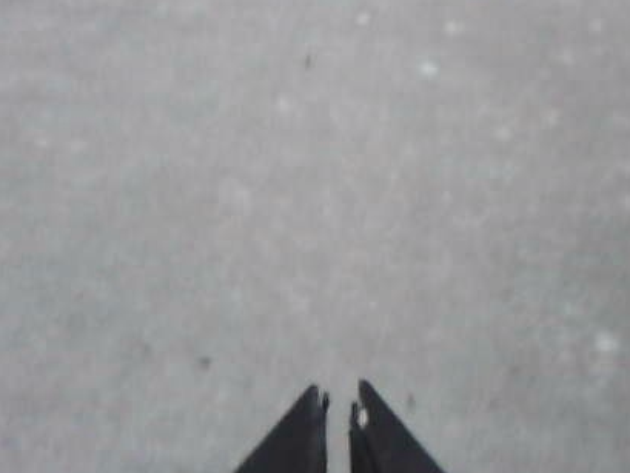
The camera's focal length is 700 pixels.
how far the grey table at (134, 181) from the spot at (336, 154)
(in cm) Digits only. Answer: 10.3
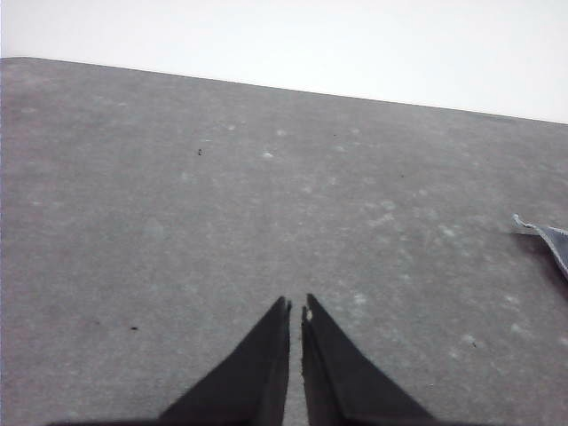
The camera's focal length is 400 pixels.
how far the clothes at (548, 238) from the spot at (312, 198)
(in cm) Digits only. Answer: 22.3
